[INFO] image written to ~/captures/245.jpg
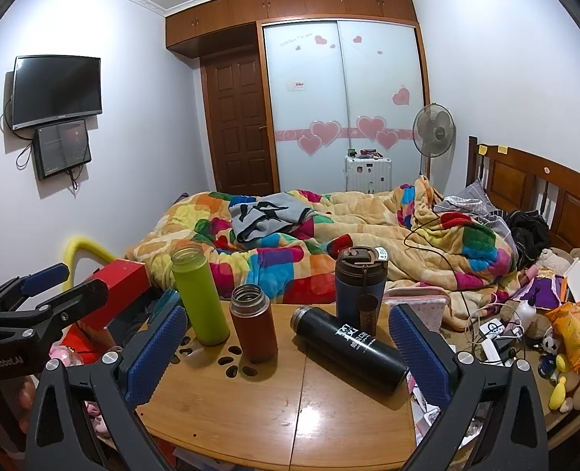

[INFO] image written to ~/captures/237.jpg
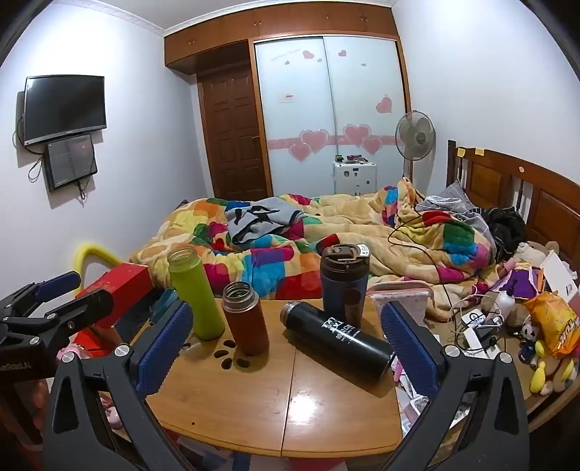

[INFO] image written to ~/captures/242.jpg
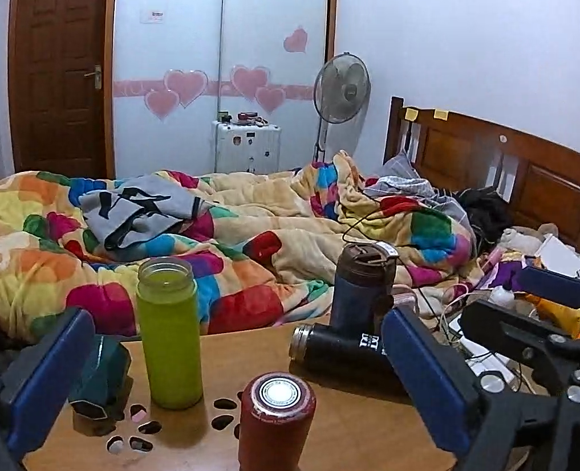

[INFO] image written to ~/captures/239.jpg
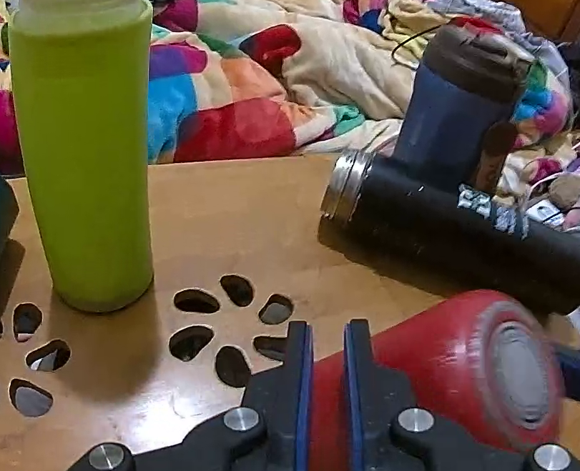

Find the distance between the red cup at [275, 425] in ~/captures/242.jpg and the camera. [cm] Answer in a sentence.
I'd estimate 24 centimetres.

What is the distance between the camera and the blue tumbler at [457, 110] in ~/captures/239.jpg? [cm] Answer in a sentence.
It's roughly 28 centimetres from the lens.

